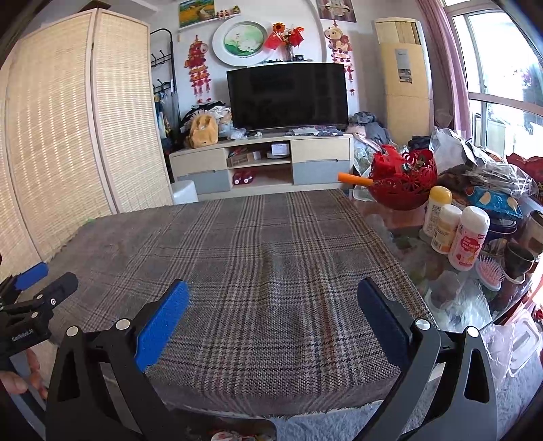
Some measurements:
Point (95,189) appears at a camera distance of 0.674 meters.
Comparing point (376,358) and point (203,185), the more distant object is point (203,185).
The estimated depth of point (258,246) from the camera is 0.391 meters.
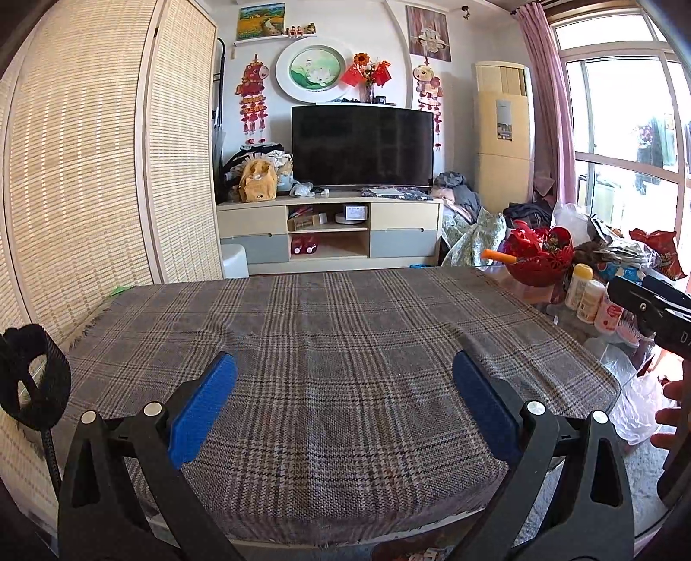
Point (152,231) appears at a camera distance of 0.646 meters.
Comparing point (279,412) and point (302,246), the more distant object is point (302,246).
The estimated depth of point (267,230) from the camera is 1.575 meters.
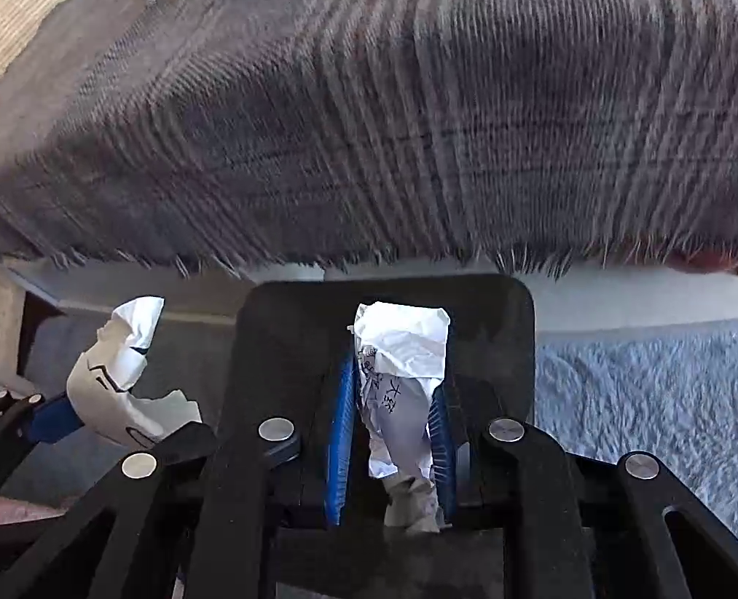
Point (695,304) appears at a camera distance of 0.357 meters.
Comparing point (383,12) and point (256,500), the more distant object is point (383,12).
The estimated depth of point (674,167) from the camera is 0.152 meters.
